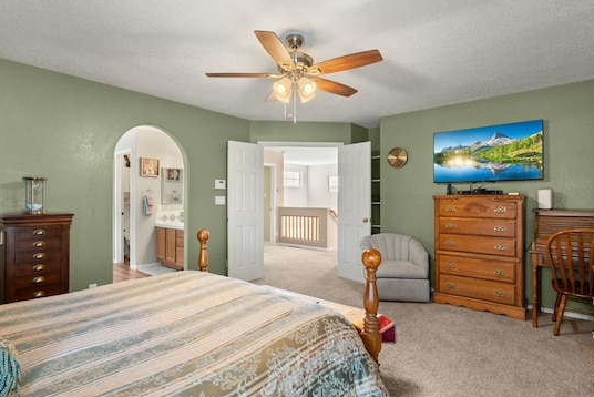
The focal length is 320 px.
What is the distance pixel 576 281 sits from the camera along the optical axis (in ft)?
9.26

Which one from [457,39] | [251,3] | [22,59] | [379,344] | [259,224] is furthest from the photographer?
[259,224]

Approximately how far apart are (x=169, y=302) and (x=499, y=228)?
3.25 metres

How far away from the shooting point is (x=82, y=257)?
3345 millimetres

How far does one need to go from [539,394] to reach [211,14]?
3.23 meters

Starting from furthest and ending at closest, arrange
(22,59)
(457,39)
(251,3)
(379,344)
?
1. (22,59)
2. (457,39)
3. (251,3)
4. (379,344)

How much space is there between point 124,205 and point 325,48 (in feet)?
17.2

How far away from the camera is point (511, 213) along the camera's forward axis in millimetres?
3260

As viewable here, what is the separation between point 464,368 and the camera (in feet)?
7.49

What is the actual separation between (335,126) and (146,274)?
12.4 ft

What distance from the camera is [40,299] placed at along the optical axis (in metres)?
1.72

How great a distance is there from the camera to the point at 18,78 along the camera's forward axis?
9.68ft

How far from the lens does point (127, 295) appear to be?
1.78m

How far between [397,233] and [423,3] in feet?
10.5

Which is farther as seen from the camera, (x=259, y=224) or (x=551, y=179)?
(x=259, y=224)

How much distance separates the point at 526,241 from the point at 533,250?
1.86ft

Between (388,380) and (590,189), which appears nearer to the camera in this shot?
(388,380)

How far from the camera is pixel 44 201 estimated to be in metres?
3.08

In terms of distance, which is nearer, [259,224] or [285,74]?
[285,74]

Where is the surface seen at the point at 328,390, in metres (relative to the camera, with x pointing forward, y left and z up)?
(1.23, -0.12, -0.75)

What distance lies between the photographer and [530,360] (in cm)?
238

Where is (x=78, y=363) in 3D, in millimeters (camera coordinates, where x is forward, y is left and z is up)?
(1052, 725, -546)

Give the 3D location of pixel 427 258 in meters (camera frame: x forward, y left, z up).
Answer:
(3.92, -1.61, -0.75)
